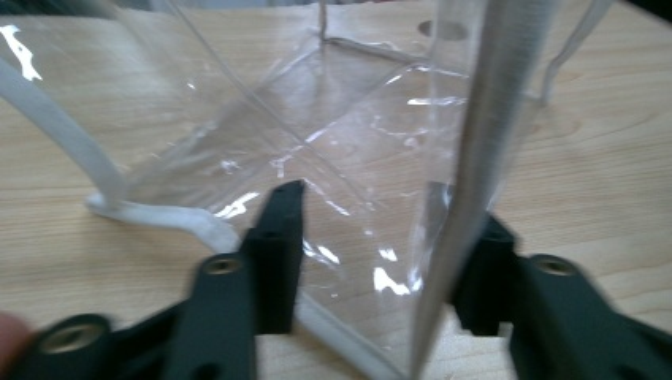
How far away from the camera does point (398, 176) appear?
21.2cm

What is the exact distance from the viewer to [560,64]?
31.5 centimetres

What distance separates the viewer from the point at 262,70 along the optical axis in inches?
11.36

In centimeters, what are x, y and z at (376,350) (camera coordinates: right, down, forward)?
(1.7, 6.7, 14.3)

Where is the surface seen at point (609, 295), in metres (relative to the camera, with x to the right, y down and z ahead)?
(0.133, 0.051, 0.166)

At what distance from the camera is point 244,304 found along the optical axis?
60 millimetres

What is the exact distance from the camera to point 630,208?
0.206 metres

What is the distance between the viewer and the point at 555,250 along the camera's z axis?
0.598 feet

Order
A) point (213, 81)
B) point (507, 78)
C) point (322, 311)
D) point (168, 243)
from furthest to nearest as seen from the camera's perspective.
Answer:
point (213, 81) > point (168, 243) > point (322, 311) > point (507, 78)

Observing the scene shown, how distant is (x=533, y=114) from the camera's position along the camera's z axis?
0.878ft

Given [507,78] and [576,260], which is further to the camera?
[576,260]

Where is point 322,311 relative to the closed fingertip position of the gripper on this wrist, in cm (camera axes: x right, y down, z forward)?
(-1.6, 4.6, 4.0)

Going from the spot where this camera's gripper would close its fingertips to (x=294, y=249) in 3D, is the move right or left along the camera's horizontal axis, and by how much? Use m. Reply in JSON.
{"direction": "left", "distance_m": 0.020}

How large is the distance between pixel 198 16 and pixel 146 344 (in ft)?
1.238

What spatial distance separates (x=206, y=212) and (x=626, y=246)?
23.0 centimetres

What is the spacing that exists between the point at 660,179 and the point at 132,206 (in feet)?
1.068

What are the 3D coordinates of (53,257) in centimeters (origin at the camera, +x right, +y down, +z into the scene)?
(-13.7, 3.3, 16.6)

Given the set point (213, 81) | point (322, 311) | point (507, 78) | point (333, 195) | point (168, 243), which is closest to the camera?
point (507, 78)

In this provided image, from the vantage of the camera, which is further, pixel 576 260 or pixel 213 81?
pixel 213 81

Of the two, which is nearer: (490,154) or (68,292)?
(490,154)

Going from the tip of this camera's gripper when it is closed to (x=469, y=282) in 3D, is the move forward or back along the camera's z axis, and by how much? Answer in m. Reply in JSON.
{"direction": "back", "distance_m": 0.034}

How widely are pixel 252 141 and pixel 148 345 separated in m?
0.178

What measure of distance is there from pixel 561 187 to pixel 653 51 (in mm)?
269

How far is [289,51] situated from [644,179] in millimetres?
286

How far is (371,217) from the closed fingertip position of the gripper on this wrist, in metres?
0.078

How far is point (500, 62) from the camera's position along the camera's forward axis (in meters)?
0.066

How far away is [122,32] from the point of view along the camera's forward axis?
0.326 meters
